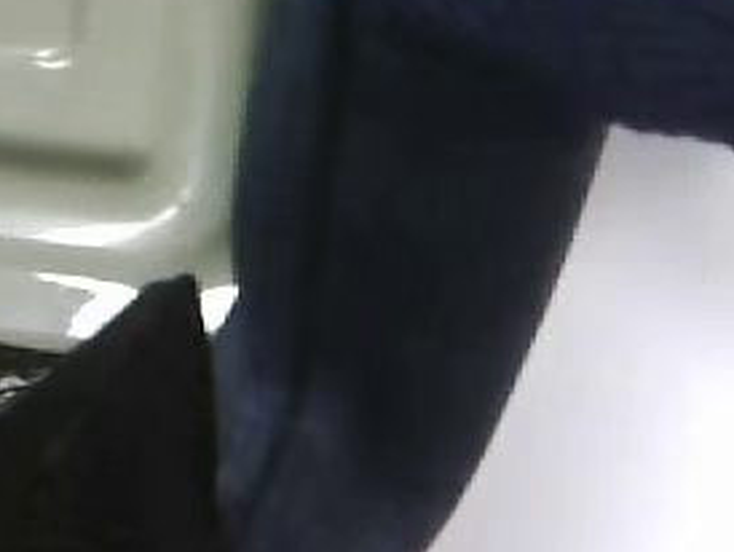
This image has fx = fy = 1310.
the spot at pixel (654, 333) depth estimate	24 cm
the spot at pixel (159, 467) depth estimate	11 cm
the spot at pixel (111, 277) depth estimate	18 cm
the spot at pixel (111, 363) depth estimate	10 cm
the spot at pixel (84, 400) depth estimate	10 cm
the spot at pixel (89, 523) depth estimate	10 cm
